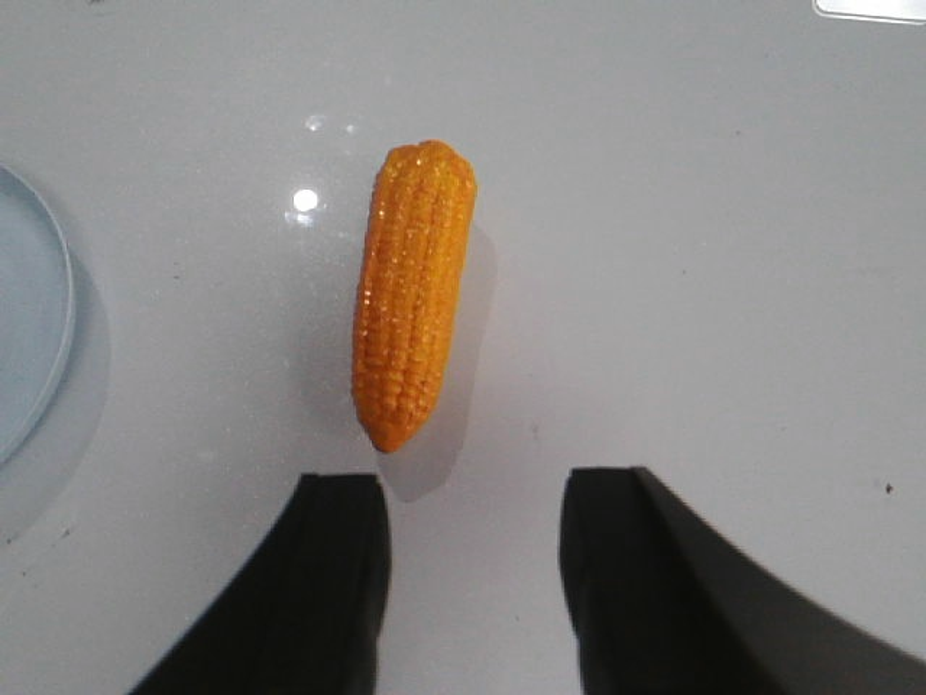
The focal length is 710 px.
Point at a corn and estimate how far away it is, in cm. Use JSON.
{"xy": [423, 203], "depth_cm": 30.4}
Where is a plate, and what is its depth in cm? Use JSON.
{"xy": [36, 281], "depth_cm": 33.7}
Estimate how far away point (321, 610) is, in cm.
8.1
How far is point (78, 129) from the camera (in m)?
0.37
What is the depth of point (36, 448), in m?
0.31
